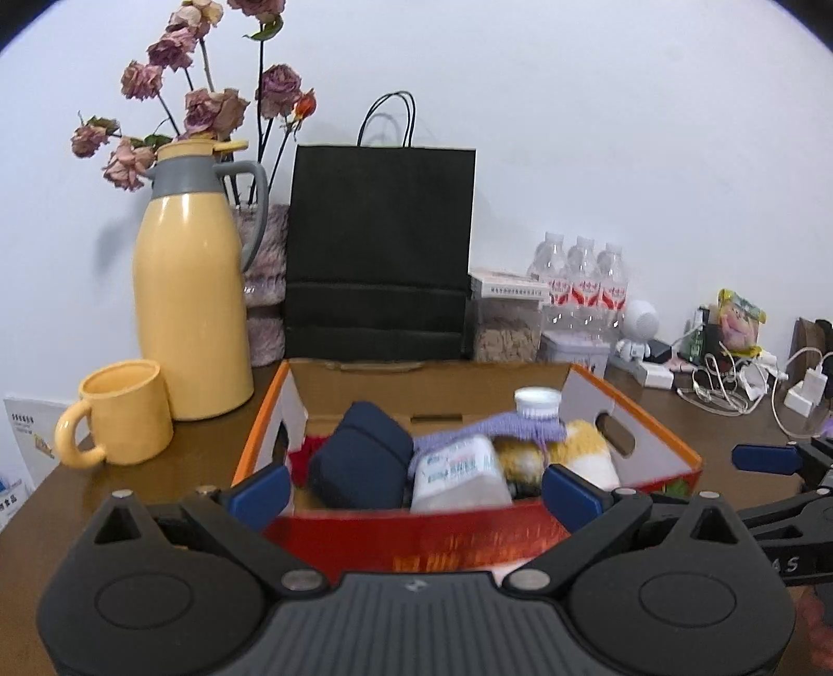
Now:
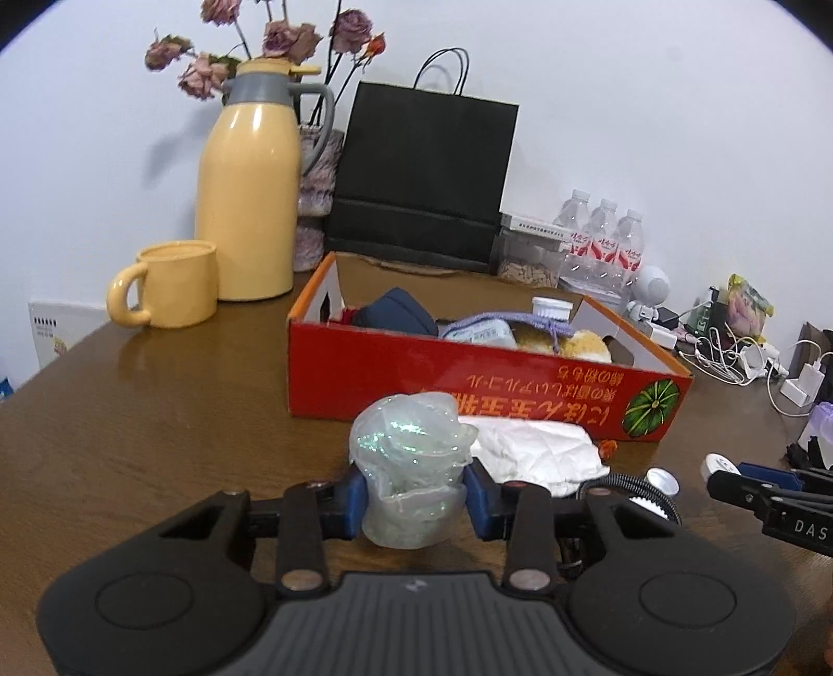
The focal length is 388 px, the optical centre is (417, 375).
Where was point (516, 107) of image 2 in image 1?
[472, 152]
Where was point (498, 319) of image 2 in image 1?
[477, 436]
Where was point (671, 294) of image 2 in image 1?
[660, 324]
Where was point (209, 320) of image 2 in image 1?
[168, 449]
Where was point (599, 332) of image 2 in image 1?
[592, 411]
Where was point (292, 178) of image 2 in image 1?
[232, 273]
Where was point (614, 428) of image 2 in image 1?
hidden
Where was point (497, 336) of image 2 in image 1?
[477, 470]
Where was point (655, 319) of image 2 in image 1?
[647, 355]
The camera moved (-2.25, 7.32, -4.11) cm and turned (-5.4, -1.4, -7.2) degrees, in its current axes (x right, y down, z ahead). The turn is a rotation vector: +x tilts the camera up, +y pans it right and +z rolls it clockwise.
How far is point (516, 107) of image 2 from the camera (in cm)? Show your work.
Match in image 1: (472, 152)
Lens distortion: too large to triangulate
Depth: about 46.0 cm
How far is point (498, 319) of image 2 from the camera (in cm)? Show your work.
Match in image 1: (477, 436)
Lens distortion: small
With the camera's turn undone = (477, 436) rotated by (5.4, 1.4, 7.2) degrees = (480, 407)
Parallax in y = 407 - 319 = 88 px
Pixels from centre = 407 - 375 = 32 px
Depth = (focal length * move down - pixels from centre * move ahead) / parallax = (388 * 7.32 - 32 * (-4.11)) / 88 = (2840.16 - (-131.52)) / 88 = 2971.68 / 88 = 33.8 cm
